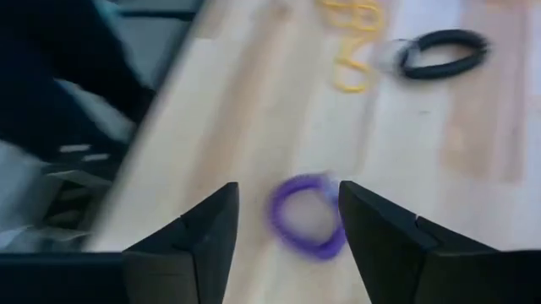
**For the spot at (283, 133) and the spot at (266, 271), which is farther from the camera?**
The spot at (283, 133).

**For the spot at (264, 227) and the spot at (305, 29), which is farther from the camera?**
The spot at (305, 29).

**camera to the spot at (484, 129) distance pls
[mm] A rough figure will do. Write numbers in words.**
One hundred seventy-one millimetres.

**What is the distance between the camera and the spot at (301, 251), in mm? A rough figure will do. Write numbers in words.**
One hundred seventy-five millimetres.

**Please report the distance between the lens and the spot at (415, 92). [mm] A rough figure will do. Write numbers in words.**
One hundred ninety-three millimetres.

**Estimate the distance that separates the spot at (266, 271) and the spot at (305, 29). [mm] A rough figure will do. Write numbers in words.**
Two hundred one millimetres.

